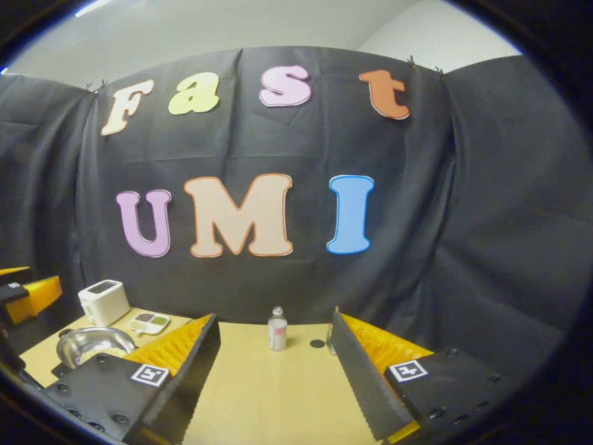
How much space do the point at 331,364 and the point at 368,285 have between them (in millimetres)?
366

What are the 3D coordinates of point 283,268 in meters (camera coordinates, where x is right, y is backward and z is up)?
(-0.042, -0.746, -0.182)

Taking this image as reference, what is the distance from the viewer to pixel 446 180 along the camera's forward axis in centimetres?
71.1

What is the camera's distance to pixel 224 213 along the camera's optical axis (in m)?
0.670

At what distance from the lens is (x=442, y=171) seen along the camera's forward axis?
0.709 metres

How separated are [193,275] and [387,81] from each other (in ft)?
3.633

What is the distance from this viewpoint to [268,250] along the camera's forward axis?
2.359 feet

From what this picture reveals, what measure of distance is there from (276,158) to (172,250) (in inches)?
19.97

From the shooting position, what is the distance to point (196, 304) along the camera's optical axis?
749 mm

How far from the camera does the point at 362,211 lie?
2.410 feet

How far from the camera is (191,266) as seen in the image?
2.330ft

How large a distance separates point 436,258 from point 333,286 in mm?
462

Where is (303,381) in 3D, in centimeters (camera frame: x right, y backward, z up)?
(3.7, -48.1, -52.0)

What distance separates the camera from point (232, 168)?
63.7 centimetres

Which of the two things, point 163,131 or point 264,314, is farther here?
point 264,314

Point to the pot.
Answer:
(94, 345)
